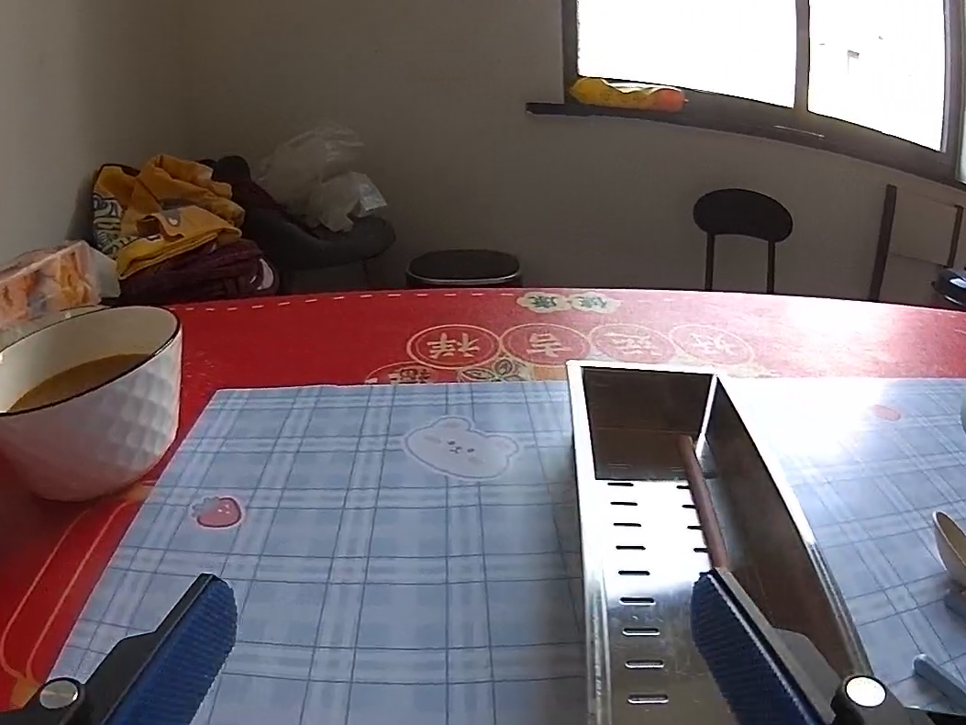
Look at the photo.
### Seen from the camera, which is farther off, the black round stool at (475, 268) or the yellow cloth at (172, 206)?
For the black round stool at (475, 268) versus the yellow cloth at (172, 206), the deeper object is the black round stool.

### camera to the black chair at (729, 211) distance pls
From where the picture was taken, the black chair at (729, 211) is about 112.5 centimeters away.

